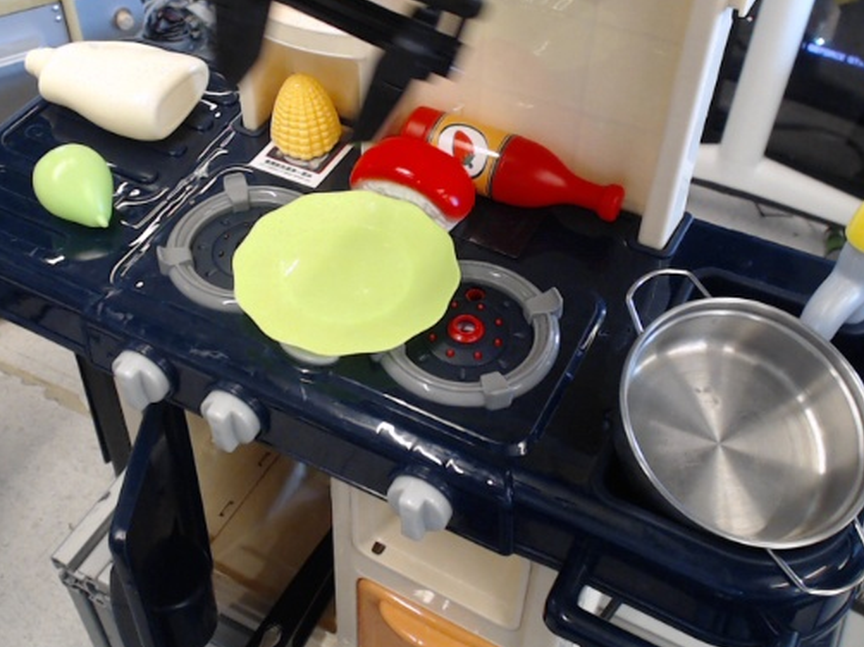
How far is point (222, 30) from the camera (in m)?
0.372
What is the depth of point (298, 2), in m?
0.366
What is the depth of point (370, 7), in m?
0.365
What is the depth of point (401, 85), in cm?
36.3
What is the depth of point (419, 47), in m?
0.352
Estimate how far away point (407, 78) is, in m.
0.360
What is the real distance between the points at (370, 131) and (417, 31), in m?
0.043
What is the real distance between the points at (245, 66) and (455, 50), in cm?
8.5
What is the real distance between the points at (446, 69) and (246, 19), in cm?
7.4
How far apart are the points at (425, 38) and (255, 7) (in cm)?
6.6
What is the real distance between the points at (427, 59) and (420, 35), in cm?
0.8
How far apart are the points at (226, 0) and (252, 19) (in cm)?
1.6
